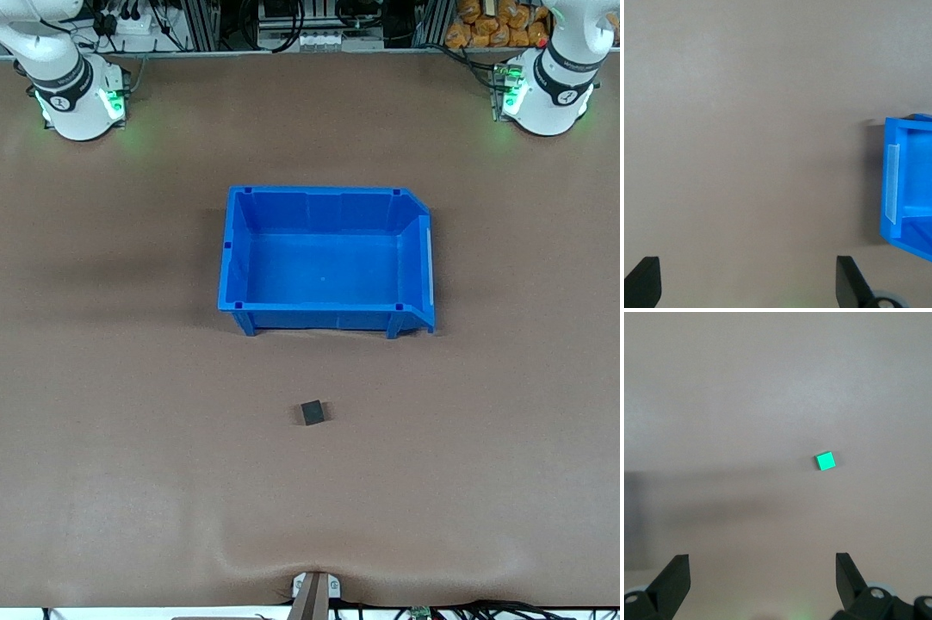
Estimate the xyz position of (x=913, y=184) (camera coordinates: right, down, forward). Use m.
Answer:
(0.273, 0.063, 0.610)

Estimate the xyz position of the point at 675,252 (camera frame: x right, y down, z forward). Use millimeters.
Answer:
(-226, 217, 641)

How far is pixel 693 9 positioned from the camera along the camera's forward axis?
548 mm

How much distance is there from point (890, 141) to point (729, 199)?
334mm

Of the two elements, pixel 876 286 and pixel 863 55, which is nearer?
pixel 863 55

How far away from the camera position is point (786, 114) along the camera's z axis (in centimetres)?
58.3

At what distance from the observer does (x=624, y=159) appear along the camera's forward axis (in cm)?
60.1

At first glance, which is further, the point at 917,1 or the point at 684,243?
the point at 684,243

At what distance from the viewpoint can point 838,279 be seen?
0.152 m

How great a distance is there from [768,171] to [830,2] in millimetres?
335

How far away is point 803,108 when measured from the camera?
580mm

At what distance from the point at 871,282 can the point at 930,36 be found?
0.513 meters

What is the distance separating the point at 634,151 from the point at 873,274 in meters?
0.570

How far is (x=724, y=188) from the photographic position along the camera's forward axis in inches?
24.10

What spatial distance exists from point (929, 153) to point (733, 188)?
0.397 m

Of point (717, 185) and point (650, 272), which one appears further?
point (717, 185)

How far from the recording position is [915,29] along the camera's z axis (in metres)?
0.561

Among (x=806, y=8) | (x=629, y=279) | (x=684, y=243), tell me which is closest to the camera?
(x=629, y=279)

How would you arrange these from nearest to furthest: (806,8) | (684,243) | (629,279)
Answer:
(629,279), (806,8), (684,243)

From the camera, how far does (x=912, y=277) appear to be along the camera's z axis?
64.8cm

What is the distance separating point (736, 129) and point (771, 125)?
6.9 cm

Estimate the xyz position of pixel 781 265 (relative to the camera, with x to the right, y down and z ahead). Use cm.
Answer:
(0.6, 24.5, 64.7)

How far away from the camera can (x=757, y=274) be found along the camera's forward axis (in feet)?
2.141
